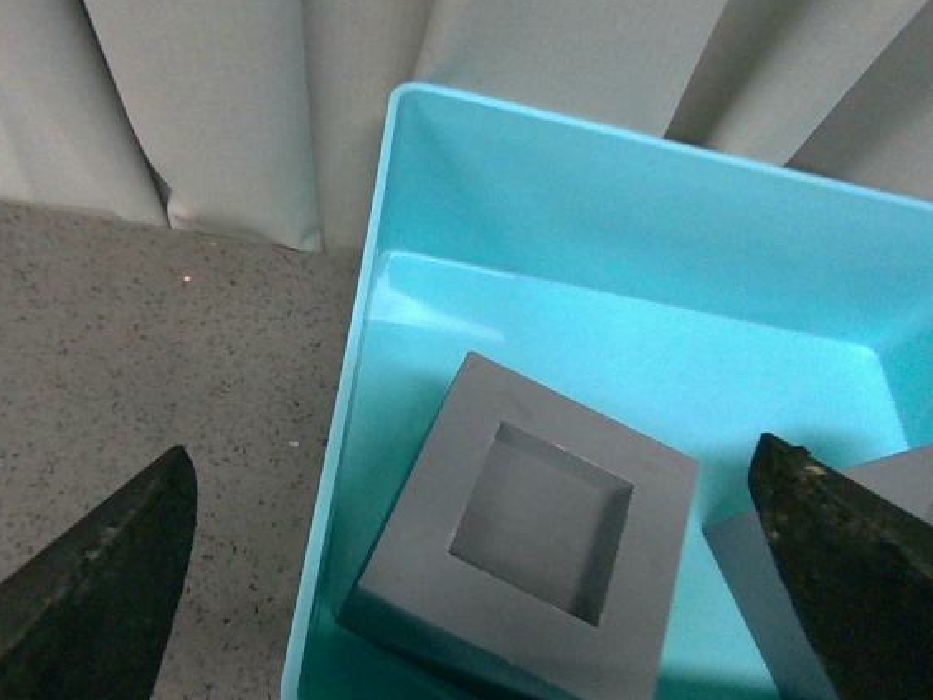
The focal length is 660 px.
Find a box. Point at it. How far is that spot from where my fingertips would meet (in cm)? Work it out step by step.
Where the fingertips would meet: pixel (470, 464), depth ≈ 10.2 cm
Box: pixel (520, 573), depth ≈ 20.1 cm
Ahead = object depth − fingertip depth = 20.1 − 10.2 = 9.9 cm
Right of the fingertips ≈ 2.6 cm
Down from the fingertips ≈ 5.1 cm
Straight-line distance = √(ahead² + right² + down²) = √(9.9² + 2.6² + 5.1²) = 11.4 cm
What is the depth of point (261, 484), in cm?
28.1
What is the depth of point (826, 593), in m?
0.085
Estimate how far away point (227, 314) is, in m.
0.323
